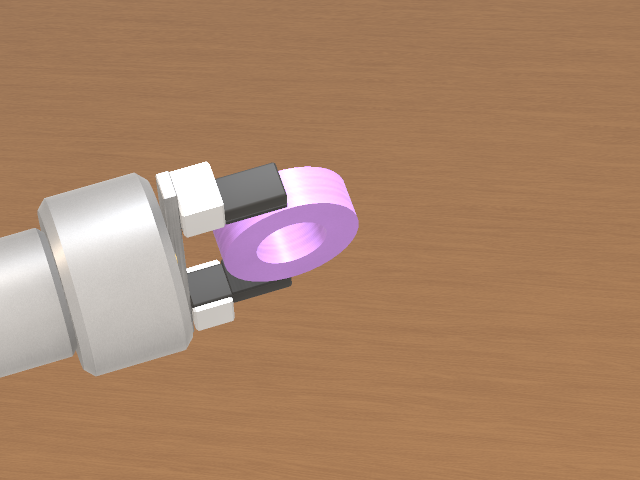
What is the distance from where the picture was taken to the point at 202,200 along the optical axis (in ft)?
3.839

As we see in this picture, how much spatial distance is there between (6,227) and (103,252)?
2353mm

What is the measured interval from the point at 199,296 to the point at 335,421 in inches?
68.84

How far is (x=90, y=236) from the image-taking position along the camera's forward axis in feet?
3.861

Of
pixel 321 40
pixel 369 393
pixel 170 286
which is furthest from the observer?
pixel 321 40

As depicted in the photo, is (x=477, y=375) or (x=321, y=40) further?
(x=321, y=40)

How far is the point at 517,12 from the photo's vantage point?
388.5cm

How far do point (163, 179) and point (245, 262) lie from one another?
0.244 feet

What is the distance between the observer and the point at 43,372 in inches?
124.64

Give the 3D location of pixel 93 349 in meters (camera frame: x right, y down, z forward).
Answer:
(-0.095, 0.046, 1.183)

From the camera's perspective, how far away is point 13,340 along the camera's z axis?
1182 millimetres

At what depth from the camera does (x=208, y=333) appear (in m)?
3.193

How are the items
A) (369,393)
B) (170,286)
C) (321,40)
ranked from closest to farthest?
(170,286)
(369,393)
(321,40)

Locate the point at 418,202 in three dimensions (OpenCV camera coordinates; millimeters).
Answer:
(120, -46, 3412)

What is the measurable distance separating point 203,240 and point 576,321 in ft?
1.731

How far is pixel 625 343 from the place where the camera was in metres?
3.044

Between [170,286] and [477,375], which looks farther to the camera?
[477,375]

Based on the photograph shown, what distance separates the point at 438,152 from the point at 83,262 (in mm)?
2371

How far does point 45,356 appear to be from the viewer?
3.919 ft

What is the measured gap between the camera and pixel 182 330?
3.907 ft

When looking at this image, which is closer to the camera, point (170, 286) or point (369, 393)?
point (170, 286)

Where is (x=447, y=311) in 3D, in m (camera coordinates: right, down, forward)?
(0.144, 0.081, 3.162)

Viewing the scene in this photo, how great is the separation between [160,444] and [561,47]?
40.54 inches
